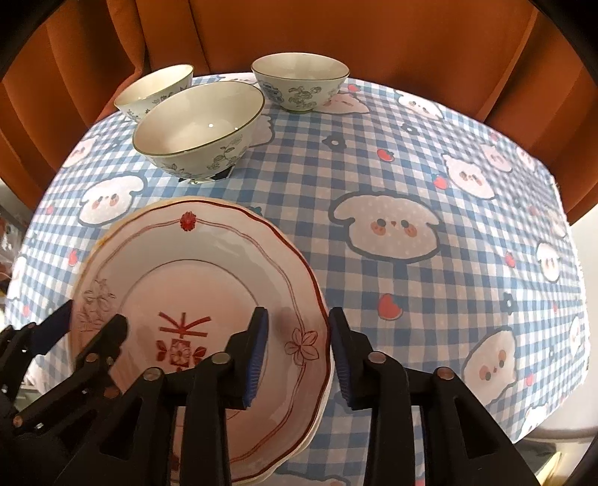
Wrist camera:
which one is more distant pixel 128,326 or pixel 281,207 -> pixel 281,207
Which is nearest the camera out of pixel 255,262 and pixel 304,194? -> pixel 255,262
More than 6cm between the camera and pixel 181,356? (yes/no) -> Yes
distance camera pixel 287,320
Measure in centimeters. Just the number. -> 11.5
How far does the camera sit from pixel 224,308 in centimeters? Just the number. -> 13.1
